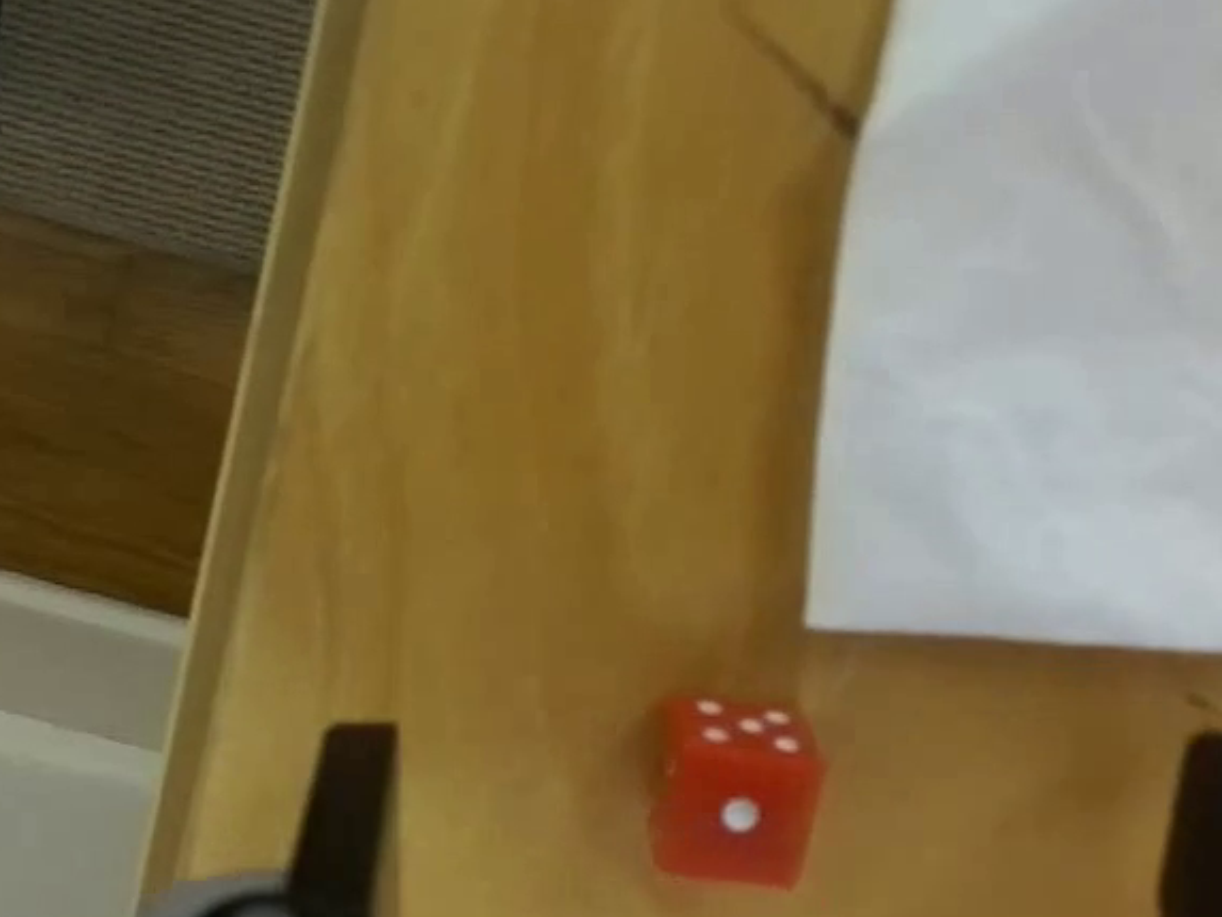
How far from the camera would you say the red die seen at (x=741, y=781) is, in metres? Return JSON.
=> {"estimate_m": 0.161}
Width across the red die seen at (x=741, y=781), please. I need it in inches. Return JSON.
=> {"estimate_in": 0.6}
